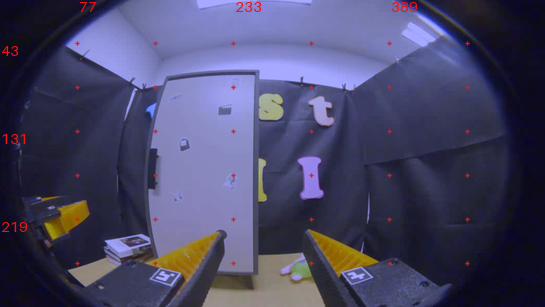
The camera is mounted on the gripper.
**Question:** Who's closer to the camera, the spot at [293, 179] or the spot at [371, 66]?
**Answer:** the spot at [293, 179]

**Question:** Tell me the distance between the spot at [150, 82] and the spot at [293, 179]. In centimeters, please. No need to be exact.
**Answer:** approx. 199 centimetres

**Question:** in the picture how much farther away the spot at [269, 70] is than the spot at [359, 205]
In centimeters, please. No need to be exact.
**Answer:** approx. 38 centimetres

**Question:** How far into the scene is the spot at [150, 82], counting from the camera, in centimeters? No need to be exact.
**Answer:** approx. 140 centimetres

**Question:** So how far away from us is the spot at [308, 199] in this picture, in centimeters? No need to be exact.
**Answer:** approx. 109 centimetres

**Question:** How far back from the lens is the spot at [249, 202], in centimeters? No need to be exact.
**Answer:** approx. 49 centimetres

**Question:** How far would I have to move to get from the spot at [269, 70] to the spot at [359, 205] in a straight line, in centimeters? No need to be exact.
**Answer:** approx. 156 centimetres

